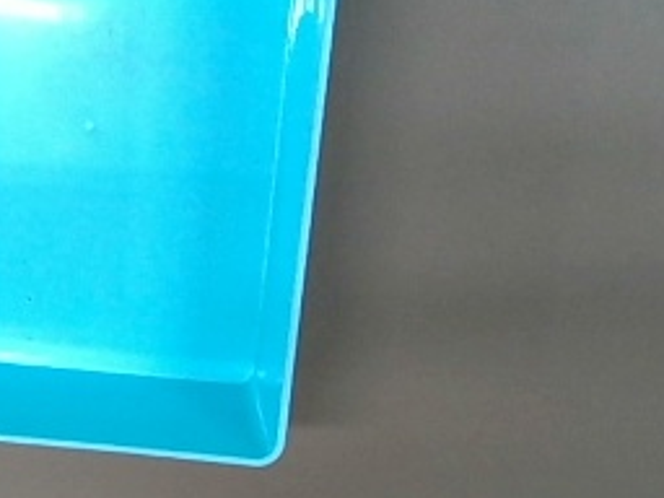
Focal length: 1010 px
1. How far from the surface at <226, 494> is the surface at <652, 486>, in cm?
26.8 centimeters
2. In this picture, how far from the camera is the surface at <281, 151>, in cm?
59.6 centimeters
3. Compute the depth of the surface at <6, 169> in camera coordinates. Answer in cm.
57.9 centimeters
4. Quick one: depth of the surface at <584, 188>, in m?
0.633 meters
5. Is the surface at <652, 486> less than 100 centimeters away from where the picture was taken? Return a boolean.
true
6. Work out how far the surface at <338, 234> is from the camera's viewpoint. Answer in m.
0.617 meters
